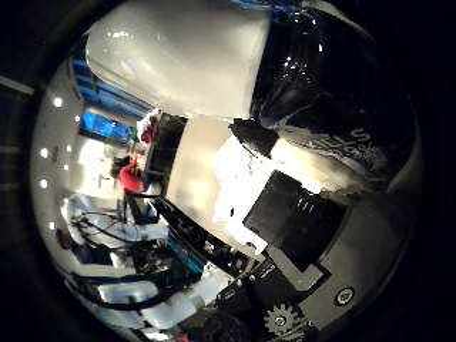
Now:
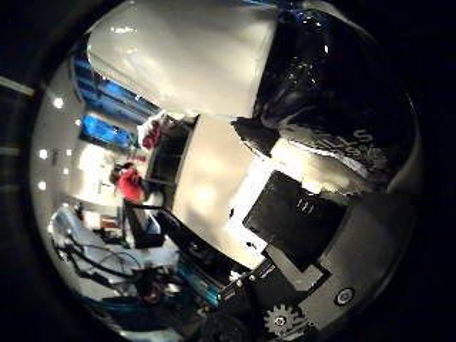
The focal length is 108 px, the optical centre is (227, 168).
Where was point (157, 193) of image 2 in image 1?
[155, 183]
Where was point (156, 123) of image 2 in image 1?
[153, 119]
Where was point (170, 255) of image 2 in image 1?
[162, 230]
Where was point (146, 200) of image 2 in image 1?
[145, 190]
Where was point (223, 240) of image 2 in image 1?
[200, 214]
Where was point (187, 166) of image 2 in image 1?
[178, 158]
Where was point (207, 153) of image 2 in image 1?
[193, 147]
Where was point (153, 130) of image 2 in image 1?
[151, 125]
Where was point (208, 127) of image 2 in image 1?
[195, 126]
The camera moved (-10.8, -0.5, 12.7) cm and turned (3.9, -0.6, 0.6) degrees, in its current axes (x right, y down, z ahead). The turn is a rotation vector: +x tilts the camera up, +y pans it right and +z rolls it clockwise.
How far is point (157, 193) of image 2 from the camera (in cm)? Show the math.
Match in image 1: (155, 183)
Lens distortion: too large to triangulate
Depth ≈ 179.5 cm
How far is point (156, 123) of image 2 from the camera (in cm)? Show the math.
Match in image 1: (153, 119)
Lens distortion: too large to triangulate
Depth ≈ 135.9 cm
